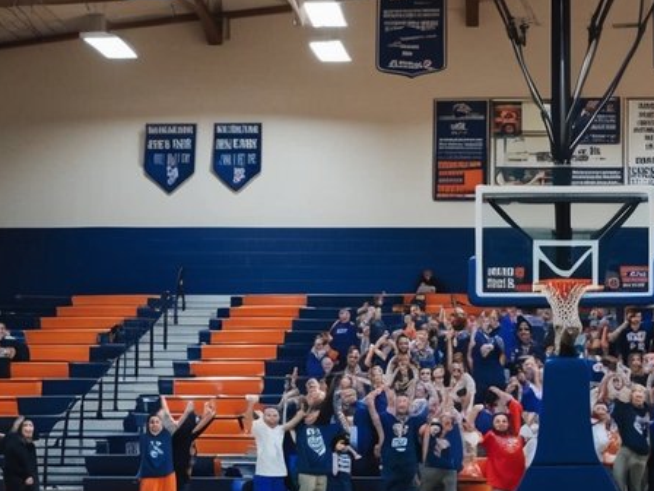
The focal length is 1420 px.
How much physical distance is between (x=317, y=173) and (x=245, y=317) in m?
3.12

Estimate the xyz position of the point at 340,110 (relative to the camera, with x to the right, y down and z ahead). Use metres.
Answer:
(0.28, -2.51, 26.50)

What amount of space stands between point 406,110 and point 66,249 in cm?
676

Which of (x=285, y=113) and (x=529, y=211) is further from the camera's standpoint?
(x=285, y=113)

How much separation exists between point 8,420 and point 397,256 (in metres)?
8.17

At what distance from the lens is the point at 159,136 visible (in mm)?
26914

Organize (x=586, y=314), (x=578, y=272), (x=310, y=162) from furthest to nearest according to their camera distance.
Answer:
(x=310, y=162)
(x=586, y=314)
(x=578, y=272)

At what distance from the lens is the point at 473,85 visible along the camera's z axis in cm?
2604

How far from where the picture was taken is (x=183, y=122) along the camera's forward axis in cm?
2688

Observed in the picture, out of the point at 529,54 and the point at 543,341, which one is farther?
the point at 529,54

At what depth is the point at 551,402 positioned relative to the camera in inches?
544

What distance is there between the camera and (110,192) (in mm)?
26991

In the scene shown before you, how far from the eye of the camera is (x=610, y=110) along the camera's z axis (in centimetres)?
2542

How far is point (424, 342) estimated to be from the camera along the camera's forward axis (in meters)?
19.6

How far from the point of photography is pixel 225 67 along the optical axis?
2686 centimetres

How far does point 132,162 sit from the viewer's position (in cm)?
2698

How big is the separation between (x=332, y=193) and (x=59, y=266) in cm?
520

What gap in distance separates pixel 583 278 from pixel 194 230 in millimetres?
13233

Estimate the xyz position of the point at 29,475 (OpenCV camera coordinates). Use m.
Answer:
(-3.43, 2.69, 17.29)

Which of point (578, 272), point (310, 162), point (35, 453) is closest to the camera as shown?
point (578, 272)

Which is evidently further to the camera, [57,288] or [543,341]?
[57,288]

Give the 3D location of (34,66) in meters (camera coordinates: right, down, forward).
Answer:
(-5.38, -3.34, 27.37)

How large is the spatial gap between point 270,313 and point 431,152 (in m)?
4.19
